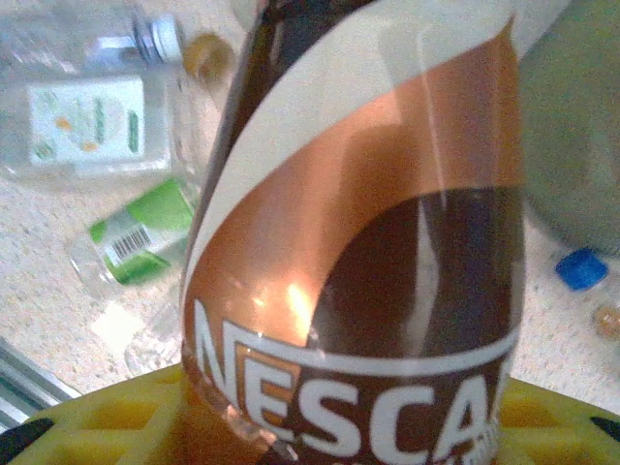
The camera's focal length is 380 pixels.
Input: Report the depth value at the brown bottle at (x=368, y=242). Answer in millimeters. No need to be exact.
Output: ~49 mm
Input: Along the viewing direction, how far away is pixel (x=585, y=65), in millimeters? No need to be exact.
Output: ~205 mm
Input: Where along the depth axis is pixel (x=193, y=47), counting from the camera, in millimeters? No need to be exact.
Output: ~295 mm
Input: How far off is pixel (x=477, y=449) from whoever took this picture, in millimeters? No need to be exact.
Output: ~56 mm
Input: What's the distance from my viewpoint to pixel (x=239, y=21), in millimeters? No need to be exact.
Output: ~339 mm
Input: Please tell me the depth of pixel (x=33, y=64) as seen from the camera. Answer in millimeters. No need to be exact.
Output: ~294 mm
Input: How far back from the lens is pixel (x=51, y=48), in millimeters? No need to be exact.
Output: ~294 mm
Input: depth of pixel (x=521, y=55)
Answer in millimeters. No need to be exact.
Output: ~332 mm
